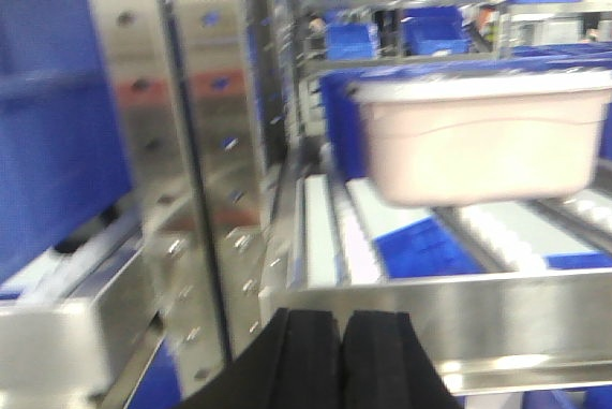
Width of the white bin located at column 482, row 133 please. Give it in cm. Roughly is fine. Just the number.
16
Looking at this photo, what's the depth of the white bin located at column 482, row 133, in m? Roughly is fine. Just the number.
0.65
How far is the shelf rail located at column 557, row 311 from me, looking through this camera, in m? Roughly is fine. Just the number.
0.39
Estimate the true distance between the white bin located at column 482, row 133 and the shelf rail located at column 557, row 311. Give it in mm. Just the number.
316
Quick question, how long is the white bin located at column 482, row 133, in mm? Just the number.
298
